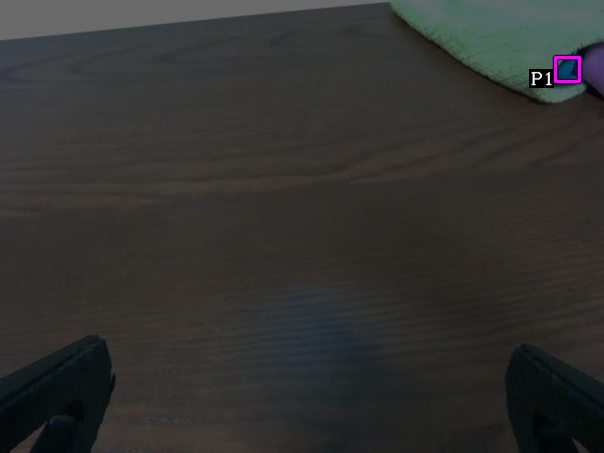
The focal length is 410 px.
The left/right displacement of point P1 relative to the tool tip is 22.8 cm to the right.
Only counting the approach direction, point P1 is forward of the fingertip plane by 31.2 cm.
